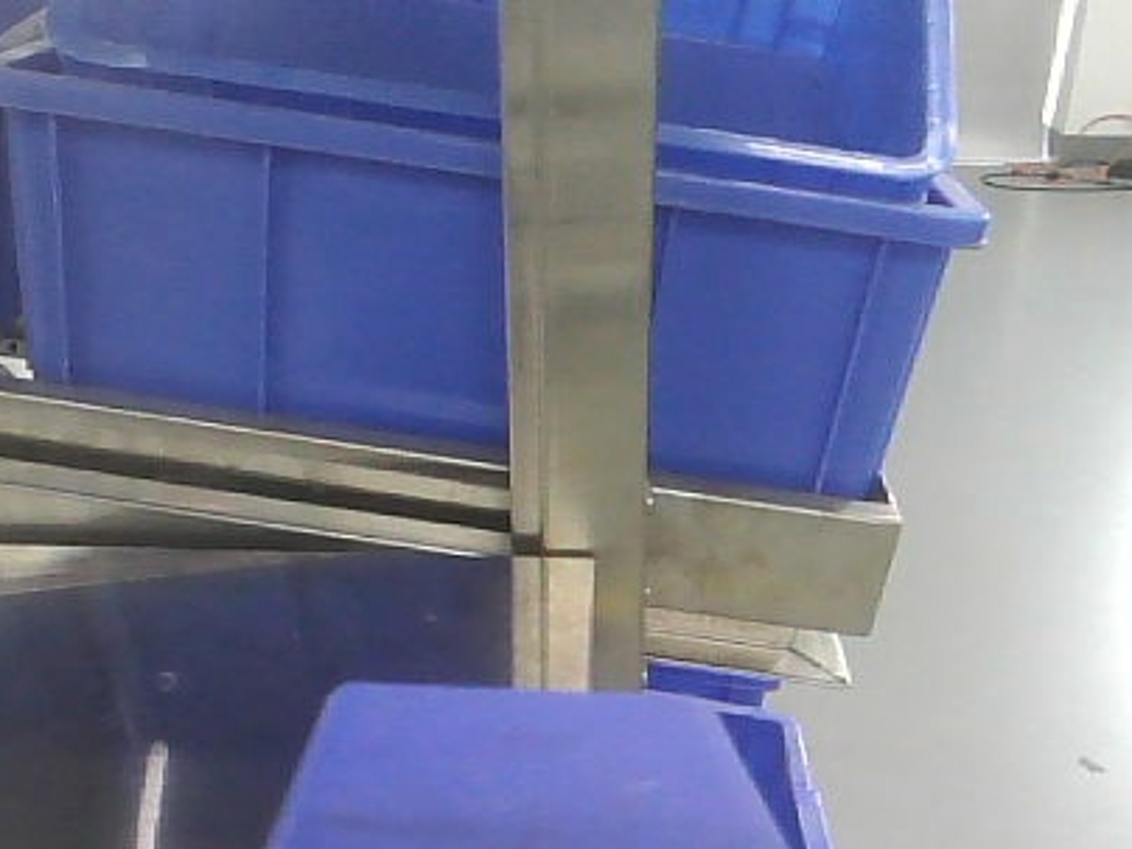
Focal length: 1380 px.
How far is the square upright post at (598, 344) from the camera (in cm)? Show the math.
Actual size ≈ 6.3 cm
Edges: (508, 344), (648, 344)
Apparent size = 648 - 508 = 140 px
Depth = focal length × actual size / apparent size = 1380 × 6.3 / 140 = 62.1 cm
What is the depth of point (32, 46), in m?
0.674
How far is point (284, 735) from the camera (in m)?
0.531
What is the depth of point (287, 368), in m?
0.703
